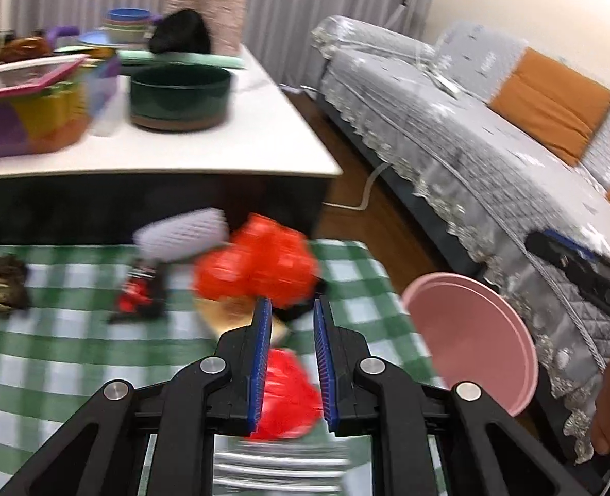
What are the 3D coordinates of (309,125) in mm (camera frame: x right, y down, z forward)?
(28, -630, 1548)

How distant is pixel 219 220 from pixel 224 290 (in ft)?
0.309

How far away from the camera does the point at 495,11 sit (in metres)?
1.179

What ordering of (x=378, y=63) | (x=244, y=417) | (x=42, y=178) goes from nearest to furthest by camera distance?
(x=244, y=417)
(x=42, y=178)
(x=378, y=63)

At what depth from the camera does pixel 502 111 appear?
3.482 feet

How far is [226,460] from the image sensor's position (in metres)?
0.178

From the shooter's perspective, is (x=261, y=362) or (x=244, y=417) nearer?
(x=244, y=417)

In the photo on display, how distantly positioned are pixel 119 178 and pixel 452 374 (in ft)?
1.994

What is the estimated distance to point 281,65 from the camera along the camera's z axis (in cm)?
186.8

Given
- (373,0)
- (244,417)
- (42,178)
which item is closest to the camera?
(244,417)

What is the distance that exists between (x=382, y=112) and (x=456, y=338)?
87.1 centimetres

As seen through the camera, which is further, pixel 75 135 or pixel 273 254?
pixel 75 135

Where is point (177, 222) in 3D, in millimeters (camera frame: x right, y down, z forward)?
(-122, -23, 285)

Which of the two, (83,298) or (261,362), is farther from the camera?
(83,298)

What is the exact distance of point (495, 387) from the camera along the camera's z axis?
0.414 metres

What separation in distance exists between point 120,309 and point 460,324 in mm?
509

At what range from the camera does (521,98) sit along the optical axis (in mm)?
978

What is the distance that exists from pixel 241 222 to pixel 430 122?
76.1 cm

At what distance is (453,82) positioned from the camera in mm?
1414

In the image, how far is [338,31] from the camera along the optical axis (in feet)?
4.401

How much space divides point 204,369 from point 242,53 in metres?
0.941

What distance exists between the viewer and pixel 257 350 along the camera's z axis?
0.295 feet

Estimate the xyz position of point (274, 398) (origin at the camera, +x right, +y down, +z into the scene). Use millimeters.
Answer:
(-22, 111, 216)
